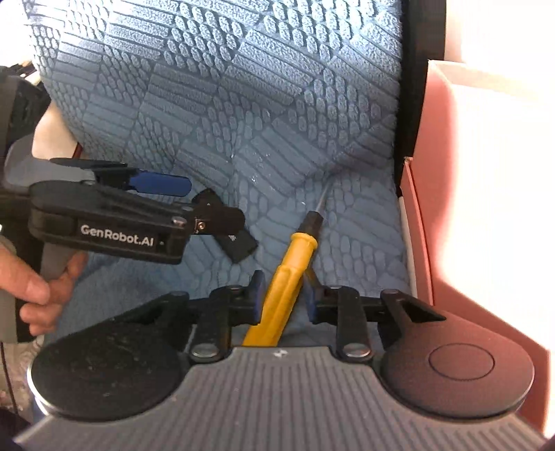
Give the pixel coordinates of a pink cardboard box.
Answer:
(479, 193)

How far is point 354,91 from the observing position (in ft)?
0.541

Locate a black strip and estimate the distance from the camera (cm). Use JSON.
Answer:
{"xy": [413, 76], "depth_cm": 13.4}

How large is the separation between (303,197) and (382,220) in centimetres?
6.9

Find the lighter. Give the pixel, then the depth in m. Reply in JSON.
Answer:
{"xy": [238, 245], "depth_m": 0.196}

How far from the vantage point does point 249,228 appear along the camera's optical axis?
213 millimetres

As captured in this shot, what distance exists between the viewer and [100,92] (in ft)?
0.617

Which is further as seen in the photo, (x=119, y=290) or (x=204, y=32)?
(x=119, y=290)

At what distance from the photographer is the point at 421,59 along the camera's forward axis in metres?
0.124

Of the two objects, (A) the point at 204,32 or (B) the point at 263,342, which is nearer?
(B) the point at 263,342

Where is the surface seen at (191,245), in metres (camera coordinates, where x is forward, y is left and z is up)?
(0.216, 0.079, -0.027)

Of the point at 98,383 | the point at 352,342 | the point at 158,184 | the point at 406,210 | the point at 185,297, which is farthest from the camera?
the point at 158,184

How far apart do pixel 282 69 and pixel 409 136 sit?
10.5 cm

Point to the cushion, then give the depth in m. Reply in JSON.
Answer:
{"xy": [243, 86], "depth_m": 0.186}

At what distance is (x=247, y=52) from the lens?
6.27 inches

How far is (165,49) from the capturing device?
16.0cm

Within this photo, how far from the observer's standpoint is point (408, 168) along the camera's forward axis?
0.179 metres

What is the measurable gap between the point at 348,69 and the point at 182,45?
0.127m

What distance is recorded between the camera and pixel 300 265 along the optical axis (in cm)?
14.3

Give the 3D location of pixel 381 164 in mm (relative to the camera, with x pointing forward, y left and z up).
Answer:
(208, -86, 44)

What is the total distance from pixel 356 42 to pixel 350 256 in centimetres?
15.0

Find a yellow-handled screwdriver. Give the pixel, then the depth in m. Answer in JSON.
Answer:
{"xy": [290, 274], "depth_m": 0.139}
